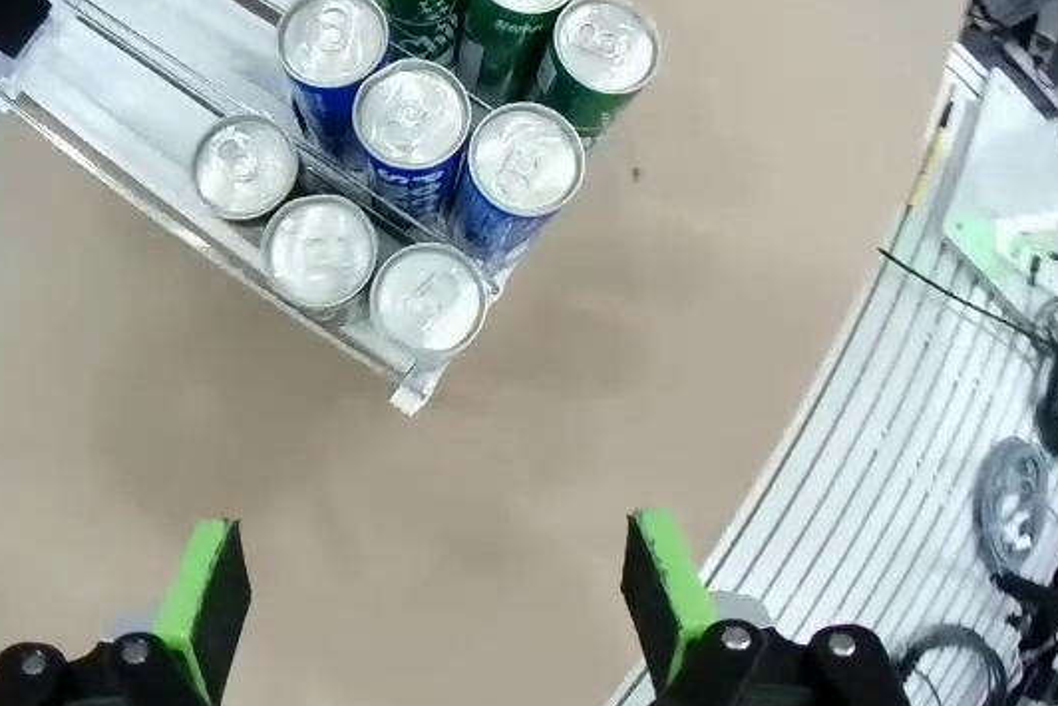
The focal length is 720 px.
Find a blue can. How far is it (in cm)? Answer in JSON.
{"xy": [524, 166], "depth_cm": 30.8}
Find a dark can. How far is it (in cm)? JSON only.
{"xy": [603, 50], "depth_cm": 31.2}
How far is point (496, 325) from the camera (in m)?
0.446
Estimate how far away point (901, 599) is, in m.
0.573
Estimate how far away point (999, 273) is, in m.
0.592
